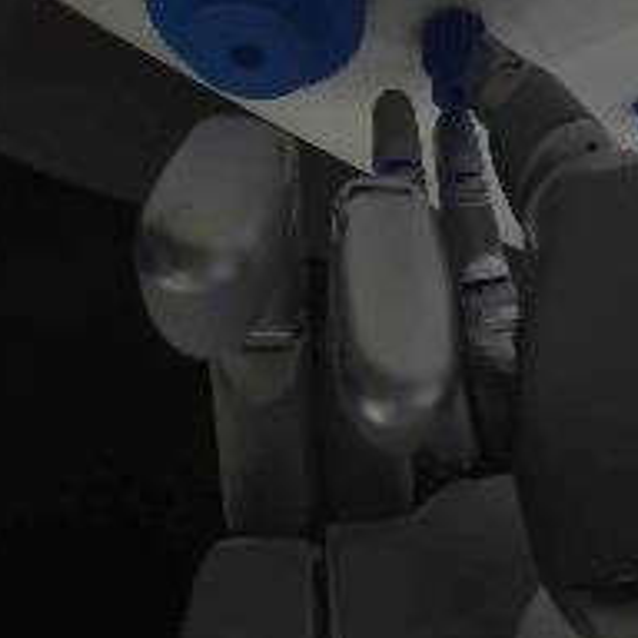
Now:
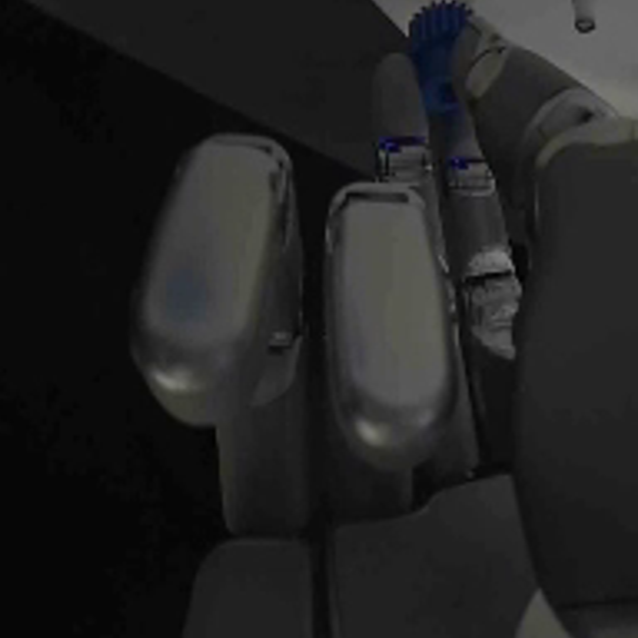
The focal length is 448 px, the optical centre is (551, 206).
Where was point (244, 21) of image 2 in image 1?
[321, 212]
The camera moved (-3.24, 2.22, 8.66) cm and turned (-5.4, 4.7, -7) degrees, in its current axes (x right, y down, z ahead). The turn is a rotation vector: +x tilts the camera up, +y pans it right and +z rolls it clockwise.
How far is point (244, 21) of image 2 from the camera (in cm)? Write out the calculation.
In image 1: (321, 212)
Lens distortion: too large to triangulate
Estimated depth ≈ 15.4 cm
